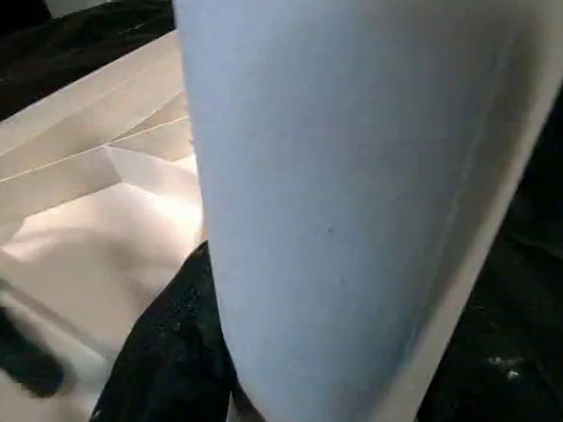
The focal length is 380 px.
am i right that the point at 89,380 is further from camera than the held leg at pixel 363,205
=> yep
